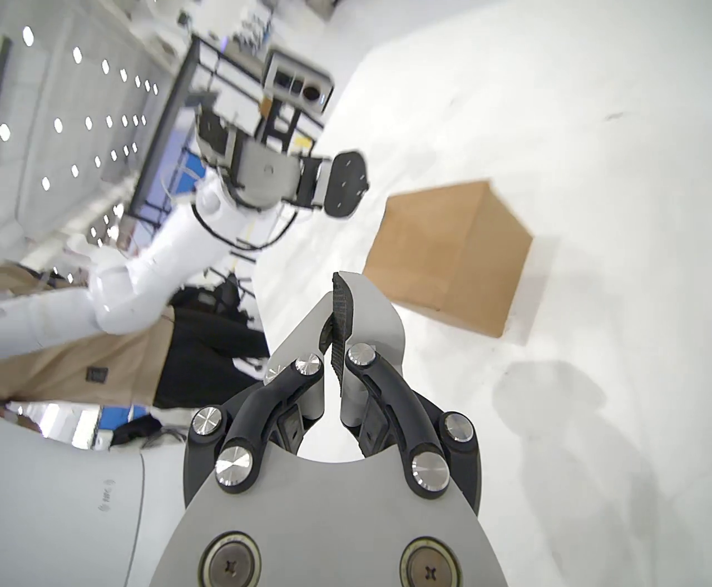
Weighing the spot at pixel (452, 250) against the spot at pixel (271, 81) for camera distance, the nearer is the spot at pixel (452, 250).
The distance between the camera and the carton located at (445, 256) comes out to 6.1 inches.
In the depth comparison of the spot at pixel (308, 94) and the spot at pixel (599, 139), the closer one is the spot at pixel (599, 139).
